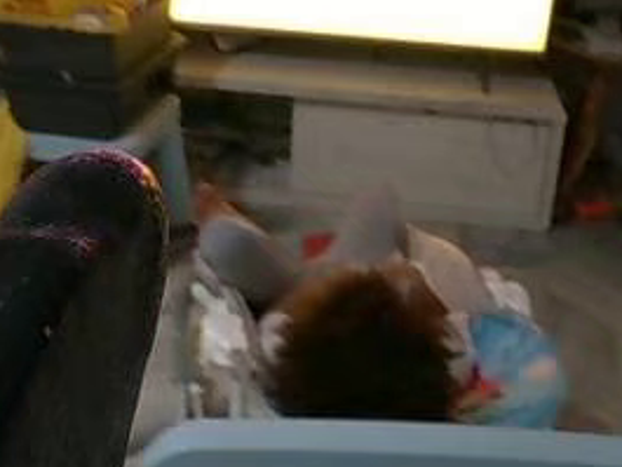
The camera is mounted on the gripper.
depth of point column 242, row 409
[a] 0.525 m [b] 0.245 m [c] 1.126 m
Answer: [c] 1.126 m
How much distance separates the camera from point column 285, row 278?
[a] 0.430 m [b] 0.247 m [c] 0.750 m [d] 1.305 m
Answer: [d] 1.305 m
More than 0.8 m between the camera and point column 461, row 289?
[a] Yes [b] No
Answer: [a] Yes
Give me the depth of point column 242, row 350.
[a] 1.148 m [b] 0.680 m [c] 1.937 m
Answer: [a] 1.148 m
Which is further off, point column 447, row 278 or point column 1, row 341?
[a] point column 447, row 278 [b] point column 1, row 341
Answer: [a] point column 447, row 278
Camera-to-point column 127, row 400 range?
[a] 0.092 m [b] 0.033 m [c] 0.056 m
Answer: [a] 0.092 m
